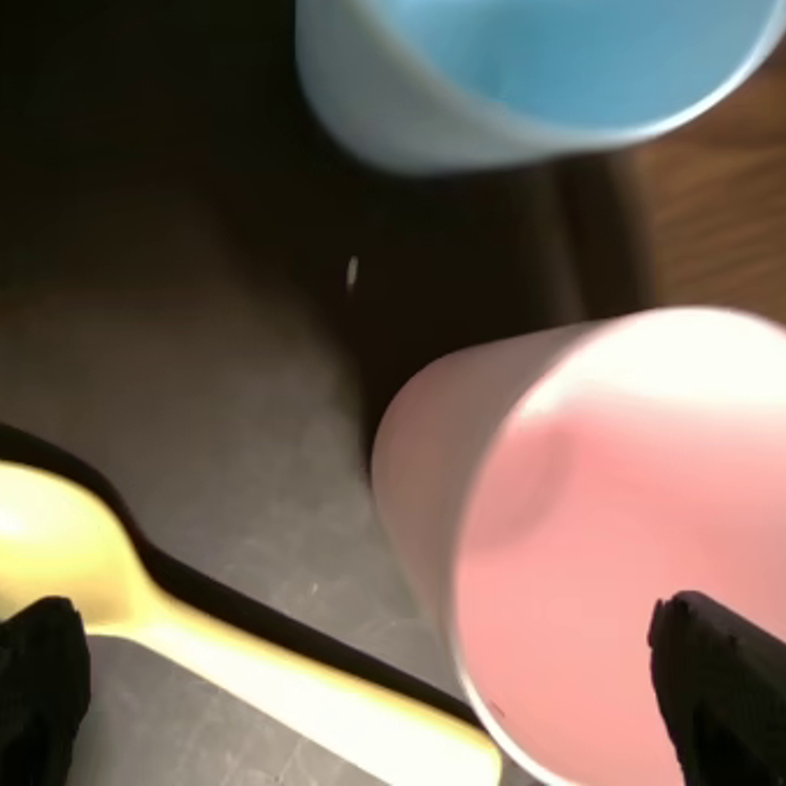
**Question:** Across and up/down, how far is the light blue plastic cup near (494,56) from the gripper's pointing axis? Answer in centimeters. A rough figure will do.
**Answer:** 3 right; 6 up

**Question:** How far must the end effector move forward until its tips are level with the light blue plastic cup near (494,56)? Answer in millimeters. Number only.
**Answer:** 126

